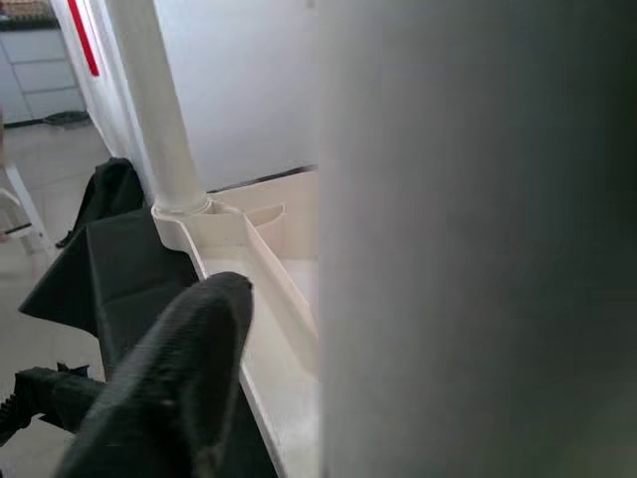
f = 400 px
Operator: Distance of point <483, 411> from the lens?
Robot: about 3 in
Operator: Distance of point <583, 27> from the lens?
Robot: about 2 in
Operator: Distance of point <490, 322> from the lens?
Robot: about 3 in
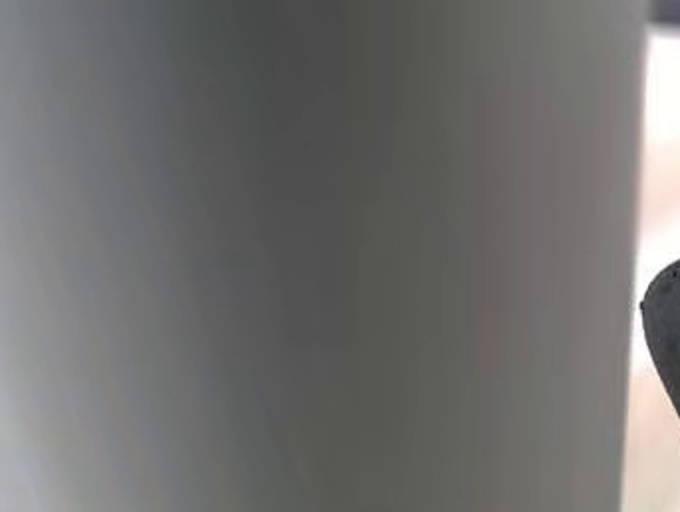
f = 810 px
Operator: Distance of point <482, 135> from the lens?
Robot: about 2 in
Operator: Distance of point <431, 76> from the lens?
Robot: about 2 in
Operator: Distance of point <203, 445> from the lens?
Robot: about 2 in
